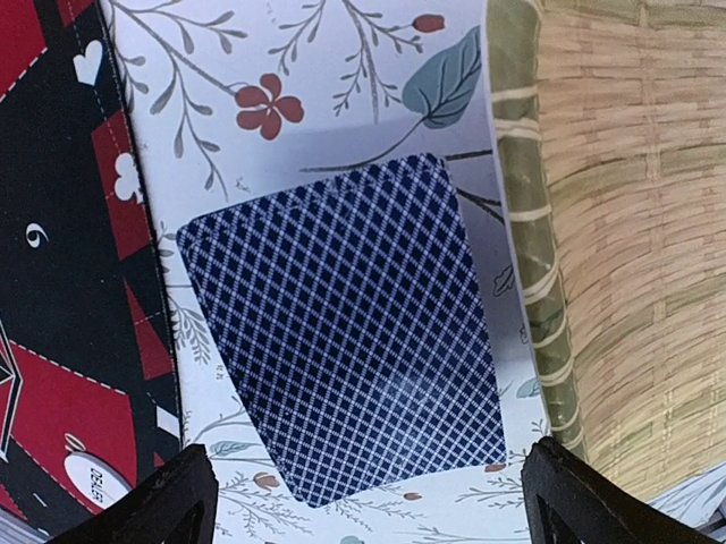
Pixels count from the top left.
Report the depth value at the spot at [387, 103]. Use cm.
The depth is 9.6 centimetres.
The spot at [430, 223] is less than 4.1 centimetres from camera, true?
no
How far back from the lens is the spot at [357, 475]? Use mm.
Maybe 98 millimetres.
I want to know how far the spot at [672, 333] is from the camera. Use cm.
Maybe 9.9 centimetres.
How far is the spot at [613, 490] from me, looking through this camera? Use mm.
Estimated at 60 millimetres.
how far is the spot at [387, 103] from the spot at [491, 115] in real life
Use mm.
Best guess: 41 millimetres.
